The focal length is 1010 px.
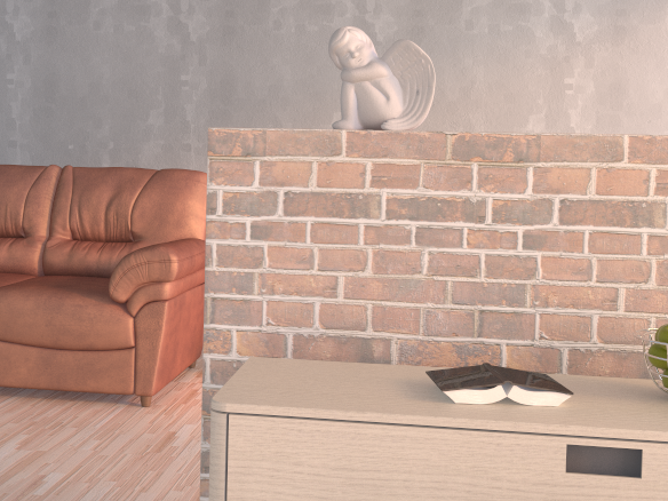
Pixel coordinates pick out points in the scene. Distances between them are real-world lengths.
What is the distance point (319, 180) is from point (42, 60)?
422cm

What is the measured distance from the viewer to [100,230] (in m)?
4.74

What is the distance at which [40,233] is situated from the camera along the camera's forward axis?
474 centimetres

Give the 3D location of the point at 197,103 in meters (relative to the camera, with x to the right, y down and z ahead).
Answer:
(-0.78, -0.83, 5.69)

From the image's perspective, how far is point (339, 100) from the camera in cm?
562

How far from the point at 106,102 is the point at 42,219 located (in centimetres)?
121

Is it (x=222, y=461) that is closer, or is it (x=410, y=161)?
(x=222, y=461)

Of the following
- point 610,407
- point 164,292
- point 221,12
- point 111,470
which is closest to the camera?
point 610,407

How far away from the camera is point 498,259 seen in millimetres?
1982

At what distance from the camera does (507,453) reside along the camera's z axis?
155 cm

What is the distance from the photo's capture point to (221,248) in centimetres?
203

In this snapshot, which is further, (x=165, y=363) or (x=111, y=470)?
(x=165, y=363)

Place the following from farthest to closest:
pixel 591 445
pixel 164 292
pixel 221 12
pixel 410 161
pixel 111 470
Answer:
pixel 221 12 → pixel 164 292 → pixel 111 470 → pixel 410 161 → pixel 591 445

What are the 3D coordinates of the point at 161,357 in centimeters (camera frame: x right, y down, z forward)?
(-69, 43, 406)

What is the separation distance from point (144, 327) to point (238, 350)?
2061 mm

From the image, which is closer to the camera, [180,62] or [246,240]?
[246,240]

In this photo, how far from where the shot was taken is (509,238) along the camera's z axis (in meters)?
1.98

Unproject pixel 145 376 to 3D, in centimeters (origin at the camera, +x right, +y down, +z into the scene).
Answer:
(-75, 51, 403)

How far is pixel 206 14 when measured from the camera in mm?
5644

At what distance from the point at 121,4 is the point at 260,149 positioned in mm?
4014

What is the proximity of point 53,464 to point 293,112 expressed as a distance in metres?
2.89

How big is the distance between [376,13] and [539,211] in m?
3.80

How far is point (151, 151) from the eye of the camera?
5733mm
